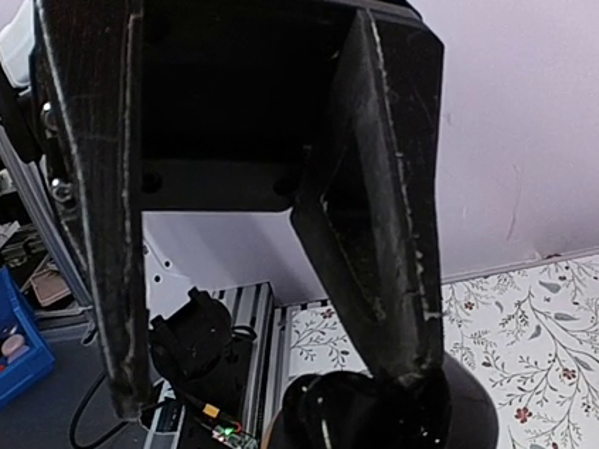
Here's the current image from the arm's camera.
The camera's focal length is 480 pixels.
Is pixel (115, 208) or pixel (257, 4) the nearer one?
Pixel (115, 208).
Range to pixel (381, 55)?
9.6cm.
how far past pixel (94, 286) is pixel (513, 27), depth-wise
46.2cm.
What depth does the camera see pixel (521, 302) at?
55.4cm.
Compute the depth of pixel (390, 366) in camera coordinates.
8.3cm.
